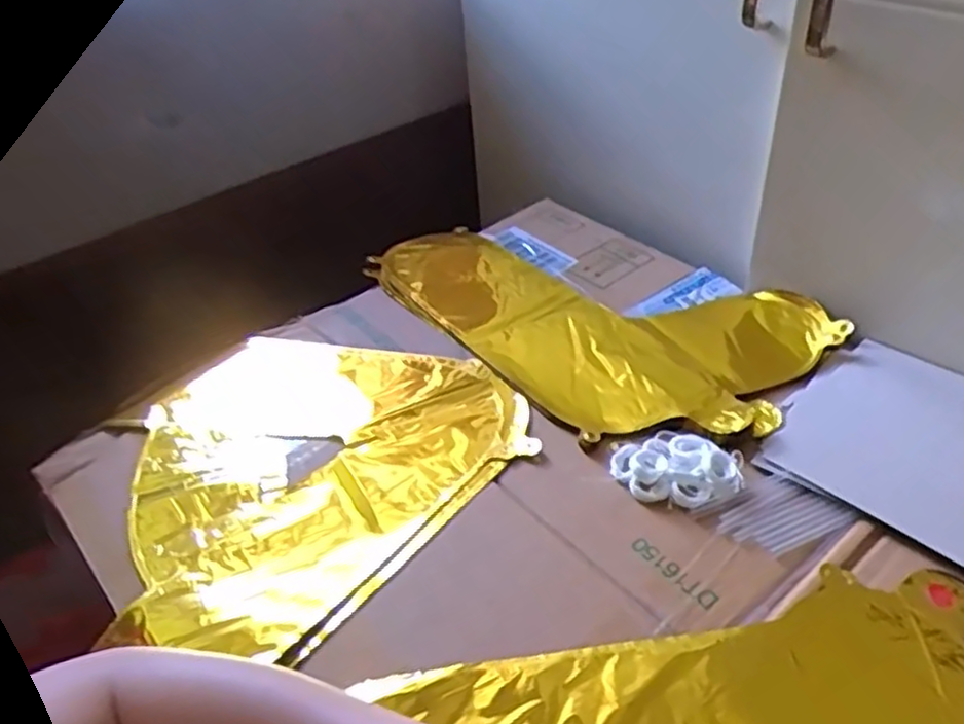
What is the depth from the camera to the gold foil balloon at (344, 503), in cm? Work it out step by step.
Opposite edges: (139, 453), (540, 450)
True span across the line of sight ≈ 30.5 cm
Span in the image = √((540 - 139)² + (453 - 450)²) = 401 px
Focal length ≈ 780 px
Depth = focal length × true span / span in the image = 780 × 30.5 / 401 = 59.3 cm
